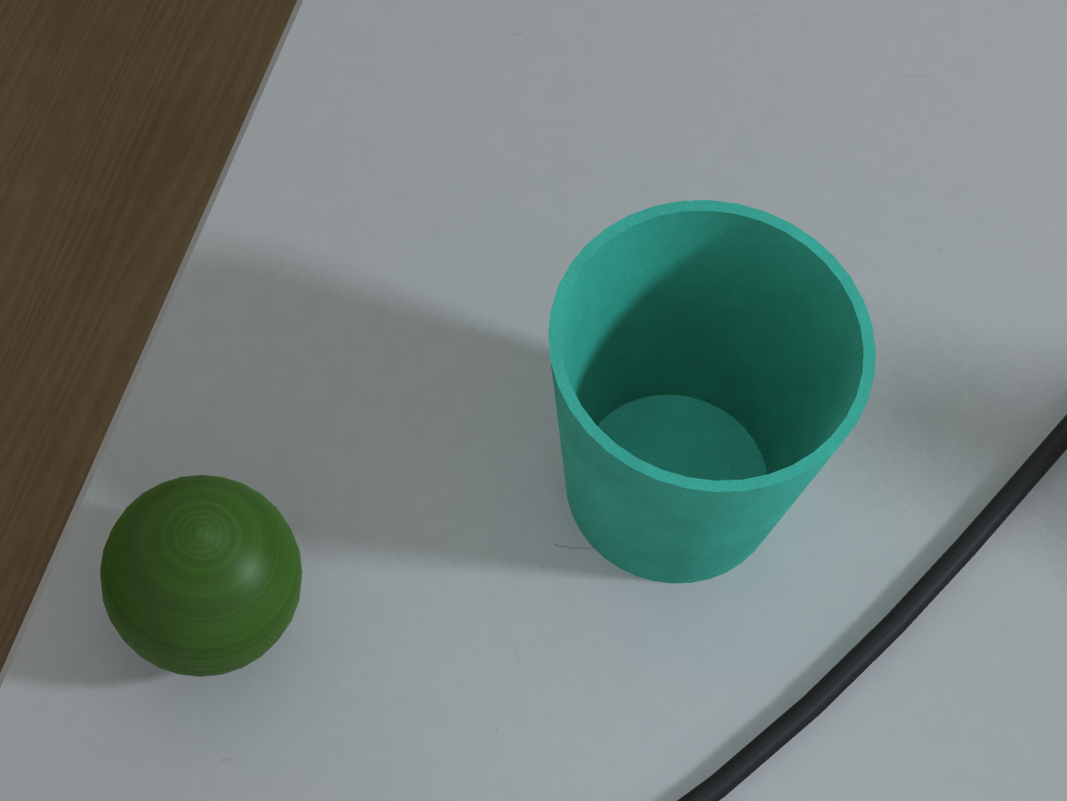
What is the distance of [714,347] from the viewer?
87.5cm

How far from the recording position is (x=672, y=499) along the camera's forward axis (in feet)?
2.650

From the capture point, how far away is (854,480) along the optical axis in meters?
0.892

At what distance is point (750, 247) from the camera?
841 millimetres

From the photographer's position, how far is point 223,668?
0.827m

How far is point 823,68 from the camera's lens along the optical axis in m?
0.949

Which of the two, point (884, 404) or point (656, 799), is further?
point (884, 404)

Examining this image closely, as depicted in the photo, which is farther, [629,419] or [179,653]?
[629,419]

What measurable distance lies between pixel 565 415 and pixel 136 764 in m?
0.138

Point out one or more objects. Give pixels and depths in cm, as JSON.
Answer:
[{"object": "ball", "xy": [201, 575], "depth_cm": 81.1}]

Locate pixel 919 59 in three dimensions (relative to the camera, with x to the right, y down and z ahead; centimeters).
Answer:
(10.8, -9.6, 95.3)

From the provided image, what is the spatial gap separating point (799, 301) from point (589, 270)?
5.6 centimetres

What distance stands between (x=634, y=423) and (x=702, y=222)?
0.075 m

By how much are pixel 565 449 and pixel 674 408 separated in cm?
6.1

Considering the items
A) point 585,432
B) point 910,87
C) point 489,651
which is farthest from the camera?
point 910,87

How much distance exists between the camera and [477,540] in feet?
2.868

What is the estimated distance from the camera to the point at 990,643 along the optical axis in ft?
2.866

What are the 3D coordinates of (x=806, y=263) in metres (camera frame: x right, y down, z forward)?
(0.067, -0.033, 0.834)
